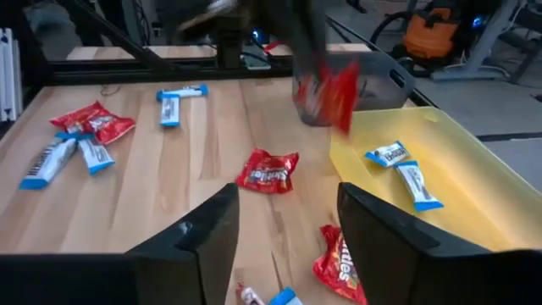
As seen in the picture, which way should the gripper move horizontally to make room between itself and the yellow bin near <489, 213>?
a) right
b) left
b)

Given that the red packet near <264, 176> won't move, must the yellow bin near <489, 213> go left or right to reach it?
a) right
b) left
b)

